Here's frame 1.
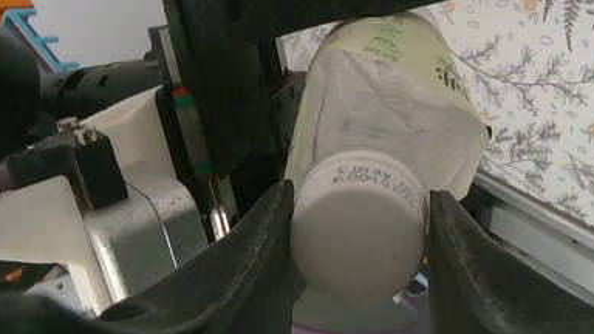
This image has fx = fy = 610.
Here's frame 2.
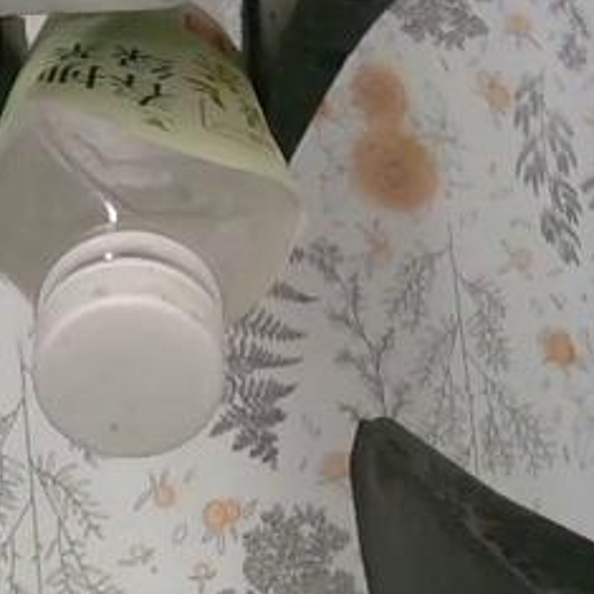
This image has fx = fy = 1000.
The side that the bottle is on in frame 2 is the left.
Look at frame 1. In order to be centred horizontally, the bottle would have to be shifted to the left.
